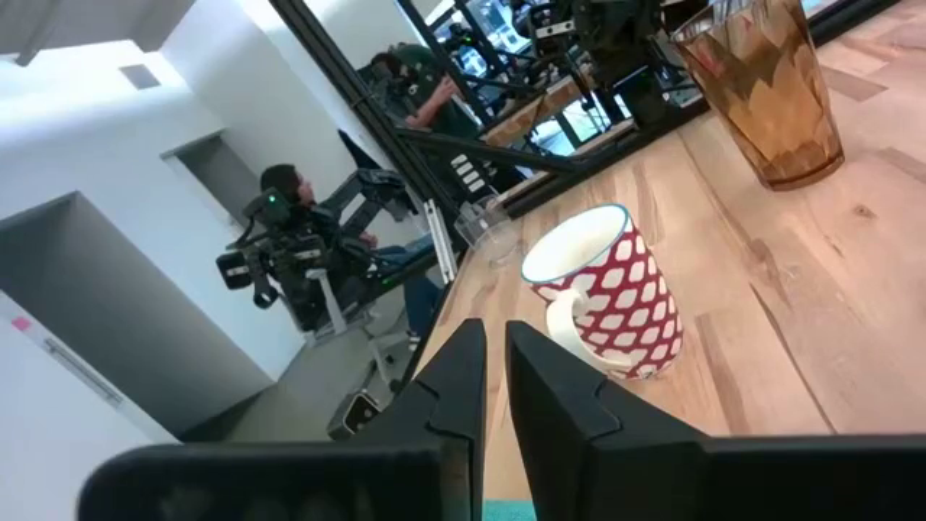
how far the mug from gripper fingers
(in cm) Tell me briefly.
Estimated at 19.2 cm.
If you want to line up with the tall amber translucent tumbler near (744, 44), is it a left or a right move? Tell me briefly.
Looks like right.
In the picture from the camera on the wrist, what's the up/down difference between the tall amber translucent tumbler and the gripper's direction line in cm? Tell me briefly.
Roughly 8.2 cm up.
